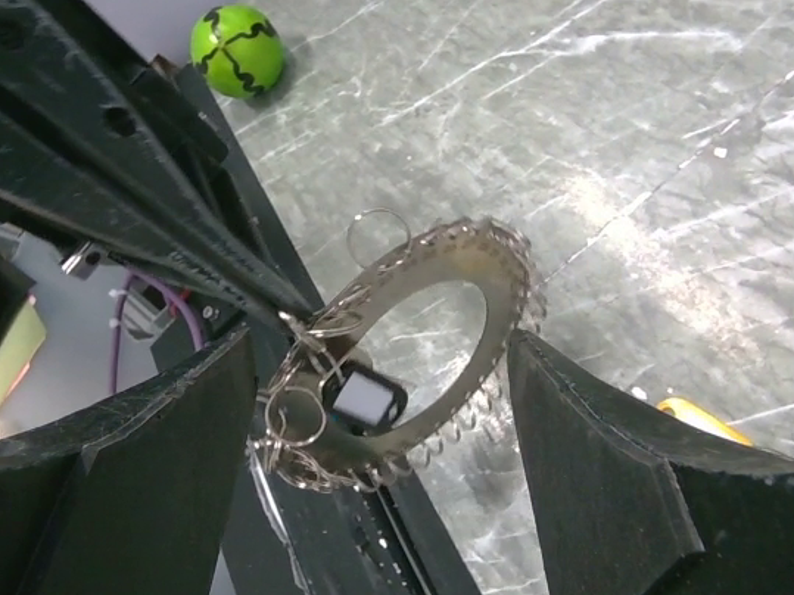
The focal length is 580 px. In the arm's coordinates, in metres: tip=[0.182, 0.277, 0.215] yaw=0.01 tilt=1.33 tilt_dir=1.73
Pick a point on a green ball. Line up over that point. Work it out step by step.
Green ball: pixel (236, 49)
Going straight down, the gripper lands at: (590, 439)
Error right in the image ≈ -0.241 m
Error up in the image ≈ 0.330 m
Image right, in the arm's axes = (cos(yaw), sin(yaw)) = (cos(0.01), sin(0.01)) = (1.000, 0.010)
Image up, in the arm's axes = (-sin(yaw), cos(yaw)) = (-0.010, 1.000)
Move = error right × image right + error up × image up = -0.241 × (1.000, 0.010) + 0.330 × (-0.010, 1.000) = (-0.244, 0.328) m
Goal = tip + move = (0.182, 0.277) + (-0.244, 0.328) = (-0.062, 0.605) m
Distance to move = √((-0.244)² + 0.328²) = 0.409 m
Lined up before moving (within 0.02 m)? 0.409 ≥ 0.02, so no
